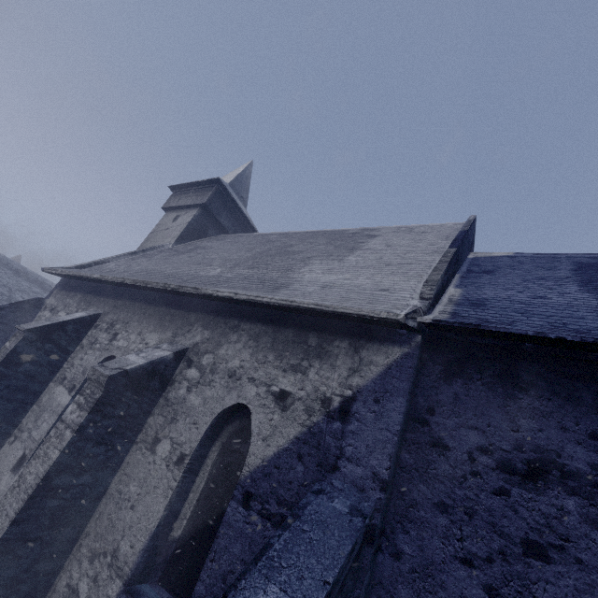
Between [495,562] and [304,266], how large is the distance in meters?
6.06

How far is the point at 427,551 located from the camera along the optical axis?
3.22 meters

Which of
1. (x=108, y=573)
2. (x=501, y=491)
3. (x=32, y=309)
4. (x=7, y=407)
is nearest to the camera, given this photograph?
(x=501, y=491)

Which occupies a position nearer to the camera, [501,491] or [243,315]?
[501,491]

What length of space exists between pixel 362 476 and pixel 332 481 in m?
0.37

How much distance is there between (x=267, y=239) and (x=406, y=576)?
1124 cm

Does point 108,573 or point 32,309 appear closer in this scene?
point 108,573

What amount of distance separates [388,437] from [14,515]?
5.21 metres

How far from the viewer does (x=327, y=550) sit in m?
2.77

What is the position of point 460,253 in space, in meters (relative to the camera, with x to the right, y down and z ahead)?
(3.86, -1.09, 7.16)

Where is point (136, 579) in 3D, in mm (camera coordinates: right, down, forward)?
(-2262, 3918, 4172)

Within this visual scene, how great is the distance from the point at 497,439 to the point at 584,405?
0.98 metres

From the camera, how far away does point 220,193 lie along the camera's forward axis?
16.5m

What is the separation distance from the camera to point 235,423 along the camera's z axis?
5105 mm

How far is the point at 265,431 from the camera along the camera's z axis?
4418 millimetres

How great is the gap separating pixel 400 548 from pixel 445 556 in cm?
46

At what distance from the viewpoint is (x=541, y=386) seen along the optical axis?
11.7ft

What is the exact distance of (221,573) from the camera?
364 centimetres

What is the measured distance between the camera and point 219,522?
4332 mm

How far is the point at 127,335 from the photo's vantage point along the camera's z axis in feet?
24.4

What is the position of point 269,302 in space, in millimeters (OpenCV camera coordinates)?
(-518, 58, 5266)

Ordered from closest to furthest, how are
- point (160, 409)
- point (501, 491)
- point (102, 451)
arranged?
point (501, 491) → point (102, 451) → point (160, 409)

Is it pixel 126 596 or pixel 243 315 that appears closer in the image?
pixel 126 596
